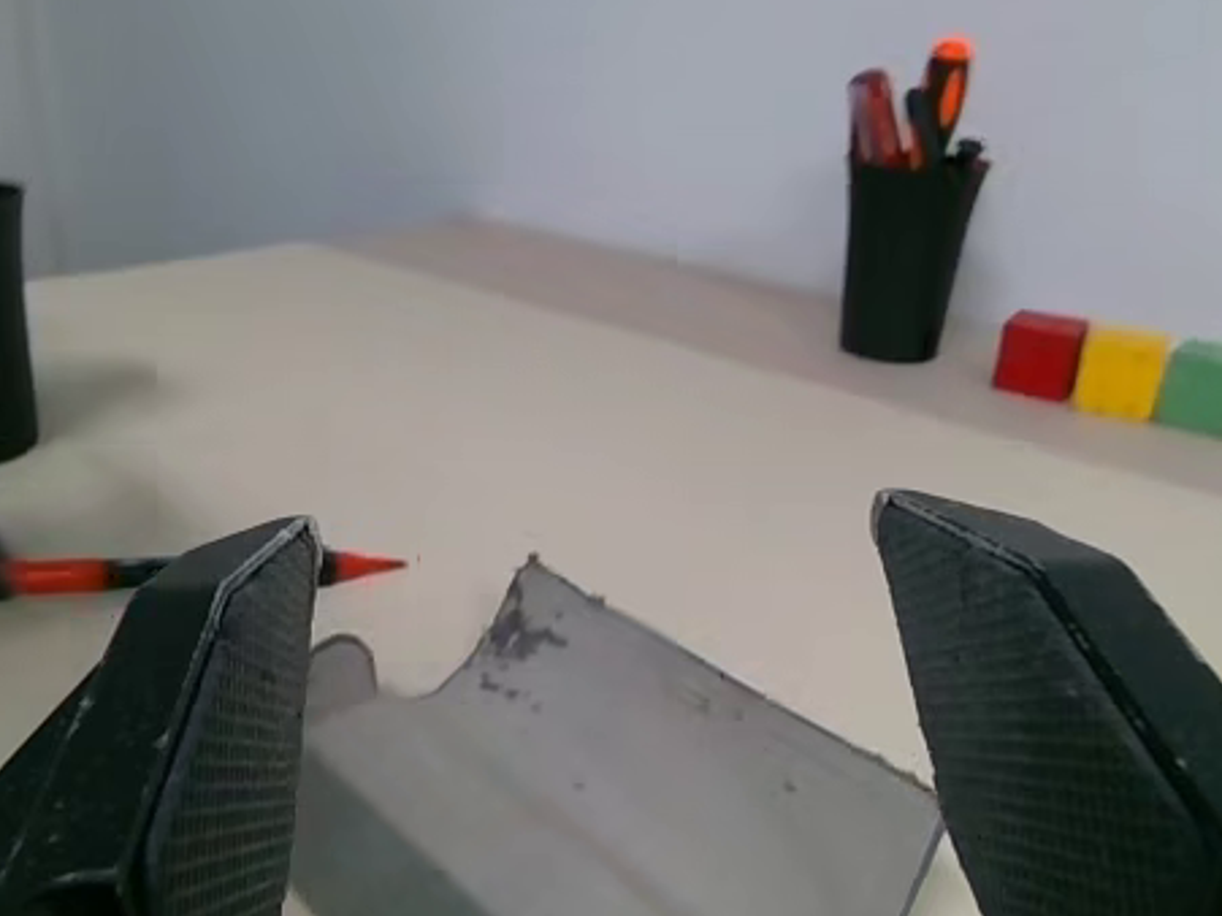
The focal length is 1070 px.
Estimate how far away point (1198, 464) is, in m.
0.500
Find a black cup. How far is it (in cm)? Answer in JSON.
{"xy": [887, 201], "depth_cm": 59.6}
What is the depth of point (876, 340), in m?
0.631
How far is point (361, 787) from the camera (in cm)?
27.5
